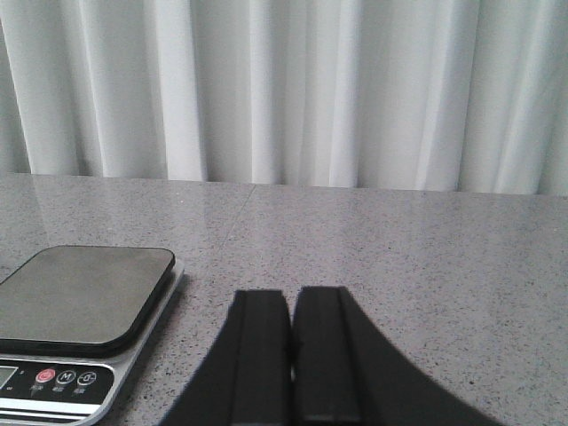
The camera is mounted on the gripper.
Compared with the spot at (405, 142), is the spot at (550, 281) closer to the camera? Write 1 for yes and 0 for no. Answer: 1
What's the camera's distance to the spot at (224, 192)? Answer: approximately 69.2 cm
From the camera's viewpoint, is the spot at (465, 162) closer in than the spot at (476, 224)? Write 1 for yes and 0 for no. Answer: 0
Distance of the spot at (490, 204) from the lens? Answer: approximately 64.5 cm
